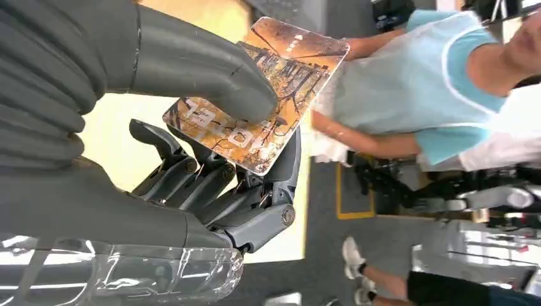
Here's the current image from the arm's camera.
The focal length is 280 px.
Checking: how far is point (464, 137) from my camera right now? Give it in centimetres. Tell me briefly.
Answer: 75 centimetres.
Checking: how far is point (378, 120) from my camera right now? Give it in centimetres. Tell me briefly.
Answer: 85 centimetres.
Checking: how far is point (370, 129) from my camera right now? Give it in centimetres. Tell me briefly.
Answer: 89 centimetres.
